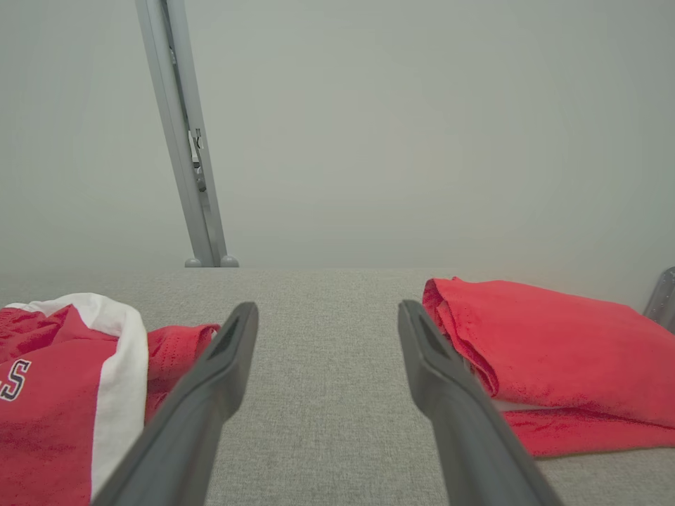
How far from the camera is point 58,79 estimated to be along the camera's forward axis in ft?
1.983

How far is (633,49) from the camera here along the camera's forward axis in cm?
56.8

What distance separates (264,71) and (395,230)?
37.6 centimetres

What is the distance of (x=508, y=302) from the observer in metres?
0.295

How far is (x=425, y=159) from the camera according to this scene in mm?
657

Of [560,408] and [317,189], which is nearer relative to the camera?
[560,408]

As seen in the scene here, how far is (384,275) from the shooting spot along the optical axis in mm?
419

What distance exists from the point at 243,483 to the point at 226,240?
62.0 centimetres

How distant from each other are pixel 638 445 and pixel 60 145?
0.905 meters

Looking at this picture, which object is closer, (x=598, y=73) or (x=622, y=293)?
(x=598, y=73)

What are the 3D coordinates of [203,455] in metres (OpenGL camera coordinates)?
(-0.026, -0.039, -0.062)

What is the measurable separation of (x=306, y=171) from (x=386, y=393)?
0.516 m

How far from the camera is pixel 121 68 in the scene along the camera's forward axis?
60.1 cm

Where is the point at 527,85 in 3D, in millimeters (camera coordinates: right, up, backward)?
(313, 276, -599)

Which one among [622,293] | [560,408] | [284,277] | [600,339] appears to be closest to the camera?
[560,408]

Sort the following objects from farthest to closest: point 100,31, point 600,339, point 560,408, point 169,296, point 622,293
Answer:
point 622,293, point 100,31, point 169,296, point 600,339, point 560,408

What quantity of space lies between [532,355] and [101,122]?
0.763 m

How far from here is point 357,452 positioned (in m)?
0.194

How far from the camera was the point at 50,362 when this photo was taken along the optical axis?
0.574ft

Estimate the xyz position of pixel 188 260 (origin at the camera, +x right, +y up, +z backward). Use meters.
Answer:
(-0.330, -0.016, -0.751)

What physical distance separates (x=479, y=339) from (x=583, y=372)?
6.5cm

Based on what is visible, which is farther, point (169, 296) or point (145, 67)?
point (145, 67)

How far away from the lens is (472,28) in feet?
1.876
